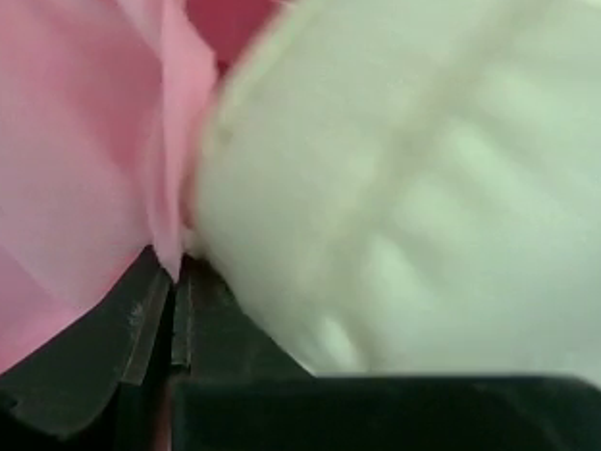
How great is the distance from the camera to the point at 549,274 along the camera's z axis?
0.11m

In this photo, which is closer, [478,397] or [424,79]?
[478,397]

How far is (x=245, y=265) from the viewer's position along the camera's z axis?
0.12 meters

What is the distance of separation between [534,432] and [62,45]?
0.610 feet

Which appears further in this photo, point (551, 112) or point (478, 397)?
point (551, 112)

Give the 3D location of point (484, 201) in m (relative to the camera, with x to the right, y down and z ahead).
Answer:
(0.024, -0.003, 0.105)

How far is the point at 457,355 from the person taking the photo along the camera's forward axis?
4.39 inches

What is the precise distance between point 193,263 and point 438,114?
0.05 meters

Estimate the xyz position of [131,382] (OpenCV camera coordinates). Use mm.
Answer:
(-18, 17, 81)

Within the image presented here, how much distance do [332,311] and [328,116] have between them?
2.9cm

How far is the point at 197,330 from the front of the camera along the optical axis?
0.10 meters

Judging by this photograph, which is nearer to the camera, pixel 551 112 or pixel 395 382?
pixel 395 382

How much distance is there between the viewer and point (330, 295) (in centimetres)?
11.0

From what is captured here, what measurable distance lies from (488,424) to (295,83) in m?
0.09

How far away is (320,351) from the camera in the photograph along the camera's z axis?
0.11m

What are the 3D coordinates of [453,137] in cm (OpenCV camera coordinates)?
(2.1, -1.2, 10.6)

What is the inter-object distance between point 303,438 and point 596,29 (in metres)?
0.09

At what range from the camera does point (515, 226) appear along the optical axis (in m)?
0.10

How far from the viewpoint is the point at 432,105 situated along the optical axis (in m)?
0.11

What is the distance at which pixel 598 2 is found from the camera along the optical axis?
0.339 ft
